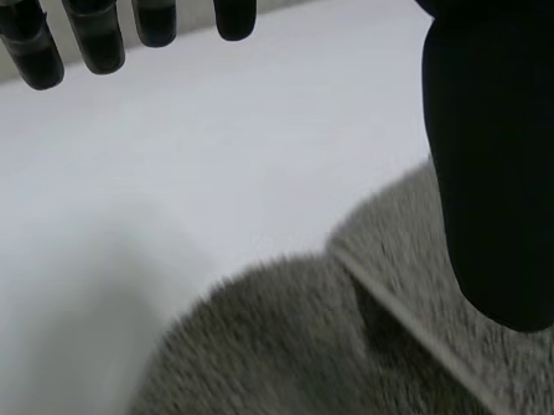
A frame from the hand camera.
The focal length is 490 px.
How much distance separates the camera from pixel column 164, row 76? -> 554 mm.
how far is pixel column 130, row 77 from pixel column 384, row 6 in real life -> 417 mm.
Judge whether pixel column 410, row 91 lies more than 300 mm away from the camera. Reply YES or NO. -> YES.
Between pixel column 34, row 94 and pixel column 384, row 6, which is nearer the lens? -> Pixel column 34, row 94.
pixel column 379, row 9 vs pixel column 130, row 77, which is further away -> Pixel column 379, row 9.
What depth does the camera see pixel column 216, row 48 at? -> 623 mm.
